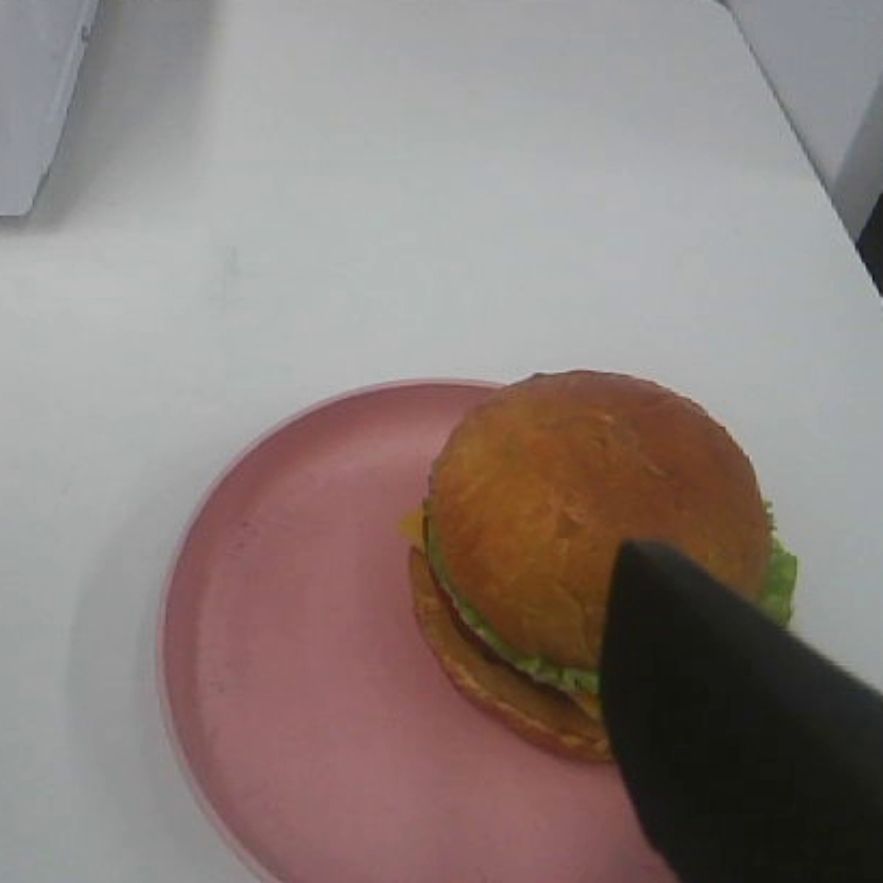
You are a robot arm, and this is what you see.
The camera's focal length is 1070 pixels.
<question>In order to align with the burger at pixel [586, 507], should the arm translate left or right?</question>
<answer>Right.</answer>
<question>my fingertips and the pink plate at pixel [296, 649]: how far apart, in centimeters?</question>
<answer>26.5 cm.</answer>
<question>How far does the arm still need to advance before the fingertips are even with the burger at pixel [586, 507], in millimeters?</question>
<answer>160 mm.</answer>
